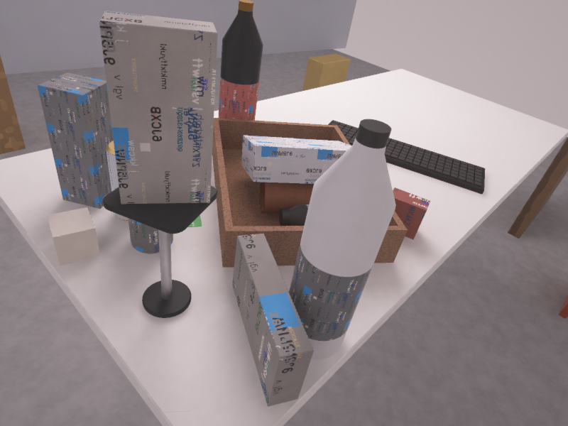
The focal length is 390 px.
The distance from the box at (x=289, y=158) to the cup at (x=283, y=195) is 3 in.
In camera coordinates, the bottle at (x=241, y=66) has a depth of 33 in.
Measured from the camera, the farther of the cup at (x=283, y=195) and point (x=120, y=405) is point (x=120, y=405).
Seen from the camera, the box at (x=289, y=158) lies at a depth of 27 in.
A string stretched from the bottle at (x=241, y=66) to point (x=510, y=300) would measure 72 in.
